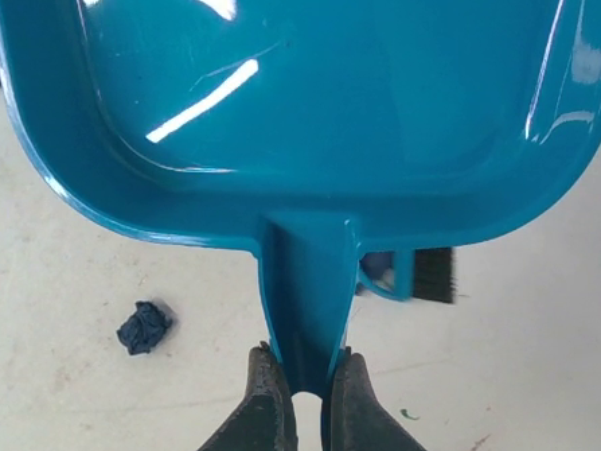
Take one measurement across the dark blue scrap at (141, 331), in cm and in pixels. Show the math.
Real size ≈ 3.6 cm
Endpoints: (127, 352), (159, 307)
Size in the image = √((159 - 127)² + (352 - 307)²) = 55 px
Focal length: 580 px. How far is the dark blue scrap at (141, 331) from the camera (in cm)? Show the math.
Depth = focal length × real size / size in the image = 580 × 3.6 / 55 = 38.0 cm
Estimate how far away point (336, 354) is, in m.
0.13
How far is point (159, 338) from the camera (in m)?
0.39
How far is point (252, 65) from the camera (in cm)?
12.4
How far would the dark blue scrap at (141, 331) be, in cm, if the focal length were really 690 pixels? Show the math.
Depth = focal length × real size / size in the image = 690 × 3.6 / 55 = 45.2 cm
